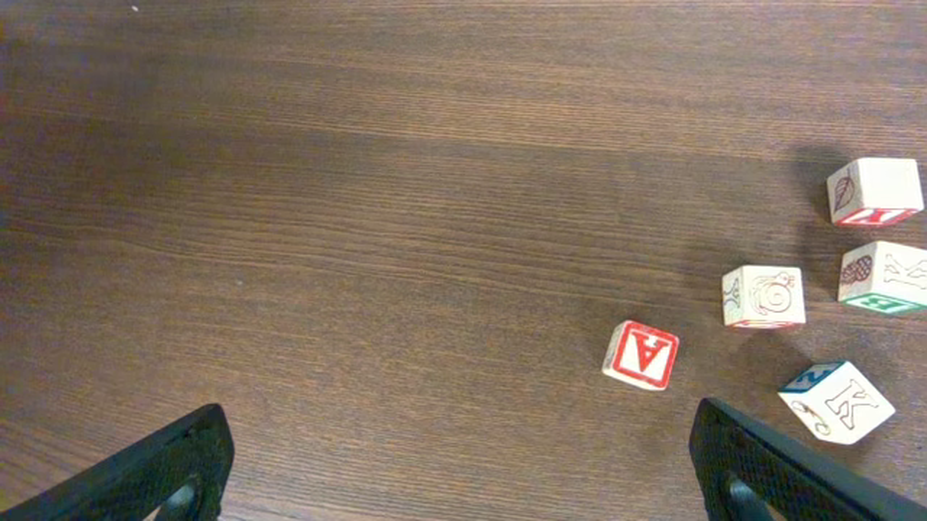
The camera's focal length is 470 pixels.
I need to line up with the green-printed block located at (x=884, y=278). How far sideways, in cm?
=> 23.0 cm right
how much do we shift the wrist sideways to center the fingers on the snail block located at (x=765, y=295)
(Unit: cm)
=> 16.8 cm right
What's the camera depth reading for the green-printed block located at (x=884, y=278), in cm?
=> About 25.4 cm
